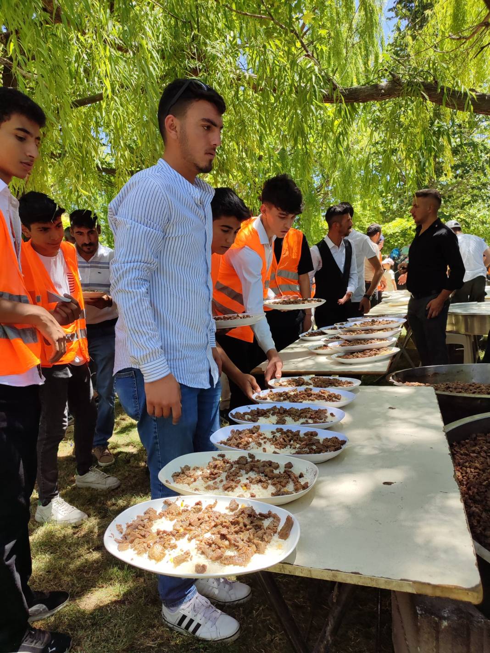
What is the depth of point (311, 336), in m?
3.97
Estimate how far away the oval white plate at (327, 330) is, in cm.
416.4
